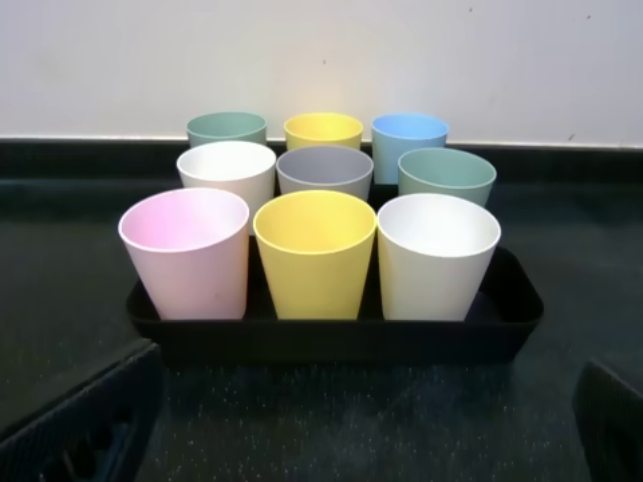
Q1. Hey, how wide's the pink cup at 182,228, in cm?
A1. 6.4 cm.

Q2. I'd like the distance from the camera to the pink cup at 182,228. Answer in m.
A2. 0.277 m.

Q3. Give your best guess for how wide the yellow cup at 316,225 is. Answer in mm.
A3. 62 mm.

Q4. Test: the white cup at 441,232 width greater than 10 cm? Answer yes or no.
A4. No.

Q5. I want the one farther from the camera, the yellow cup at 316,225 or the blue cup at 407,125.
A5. The blue cup.

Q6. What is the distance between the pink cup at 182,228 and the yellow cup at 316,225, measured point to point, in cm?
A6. 8.7 cm.

